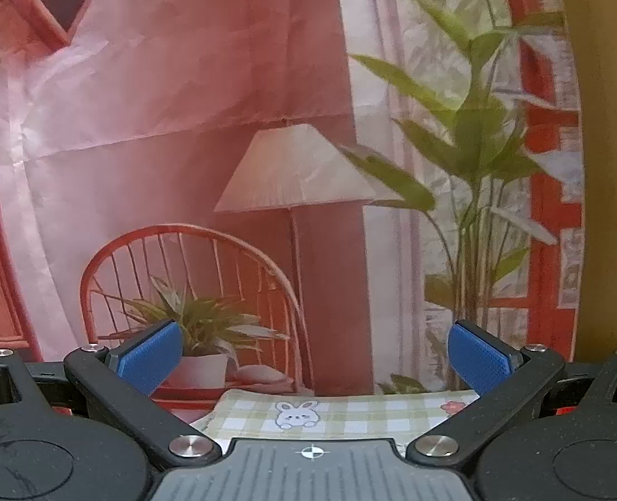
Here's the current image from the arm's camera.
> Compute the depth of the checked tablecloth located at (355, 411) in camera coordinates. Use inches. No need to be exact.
~26 in
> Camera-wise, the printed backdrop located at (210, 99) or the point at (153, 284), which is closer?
the printed backdrop located at (210, 99)
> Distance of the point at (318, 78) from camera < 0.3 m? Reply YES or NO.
NO
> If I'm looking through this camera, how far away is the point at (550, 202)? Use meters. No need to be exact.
~0.59 m
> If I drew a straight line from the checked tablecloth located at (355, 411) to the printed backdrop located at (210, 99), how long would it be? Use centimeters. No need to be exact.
~54 cm
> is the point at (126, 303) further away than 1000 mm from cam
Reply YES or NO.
NO
